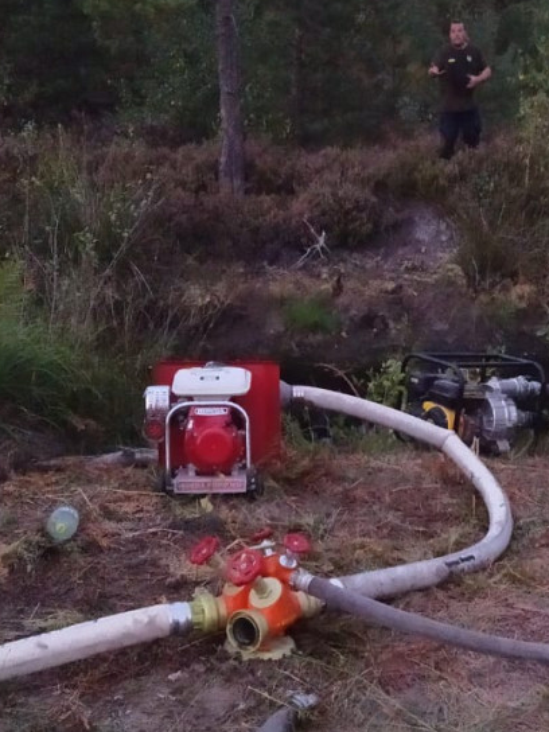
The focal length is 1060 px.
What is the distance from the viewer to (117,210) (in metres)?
7.67

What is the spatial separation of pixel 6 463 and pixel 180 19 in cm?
958

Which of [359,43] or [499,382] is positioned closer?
[499,382]

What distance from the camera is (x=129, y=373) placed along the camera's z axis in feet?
17.9

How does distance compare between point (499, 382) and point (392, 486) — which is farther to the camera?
point (499, 382)

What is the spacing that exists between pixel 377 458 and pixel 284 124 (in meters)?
9.21

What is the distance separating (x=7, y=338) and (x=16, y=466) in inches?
31.4

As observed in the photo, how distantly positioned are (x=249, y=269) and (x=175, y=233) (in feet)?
2.38

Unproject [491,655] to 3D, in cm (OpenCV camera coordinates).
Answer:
(52, 70, 250)

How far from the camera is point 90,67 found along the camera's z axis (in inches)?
485

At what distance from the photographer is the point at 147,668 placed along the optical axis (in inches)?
100.0

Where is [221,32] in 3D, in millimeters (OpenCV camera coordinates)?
(-483, -3087, 10140)

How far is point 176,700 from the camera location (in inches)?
94.4

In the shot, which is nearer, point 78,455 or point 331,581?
point 331,581

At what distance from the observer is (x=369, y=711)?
2322 mm

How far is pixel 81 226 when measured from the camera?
295 inches

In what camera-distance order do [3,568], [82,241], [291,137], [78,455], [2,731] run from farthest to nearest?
1. [291,137]
2. [82,241]
3. [78,455]
4. [3,568]
5. [2,731]

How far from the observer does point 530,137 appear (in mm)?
9813

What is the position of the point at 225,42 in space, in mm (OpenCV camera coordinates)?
(-446, -3004, 10148)

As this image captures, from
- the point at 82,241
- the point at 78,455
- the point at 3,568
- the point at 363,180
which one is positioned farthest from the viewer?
the point at 363,180

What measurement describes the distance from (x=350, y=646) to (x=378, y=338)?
578 cm

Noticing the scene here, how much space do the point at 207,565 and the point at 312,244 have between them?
22.9 ft

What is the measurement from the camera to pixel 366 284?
29.9ft
